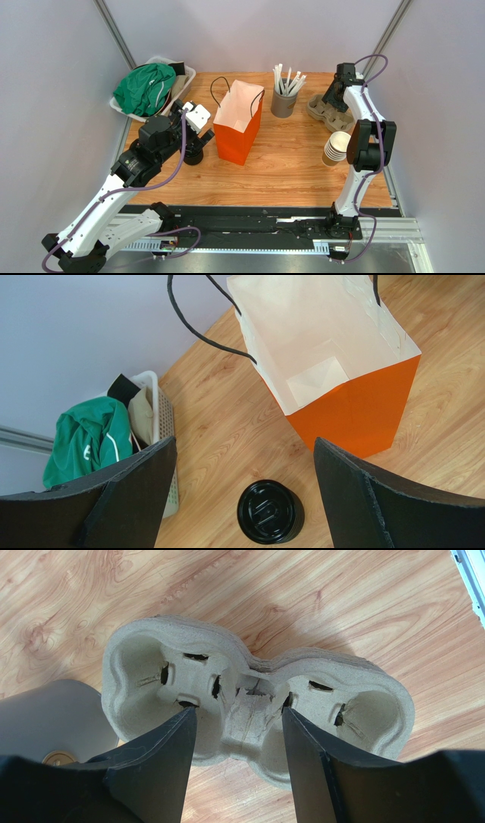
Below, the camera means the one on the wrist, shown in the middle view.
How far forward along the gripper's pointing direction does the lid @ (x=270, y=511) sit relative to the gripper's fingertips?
Around 4.4 cm.

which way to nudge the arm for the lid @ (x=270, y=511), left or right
Right.

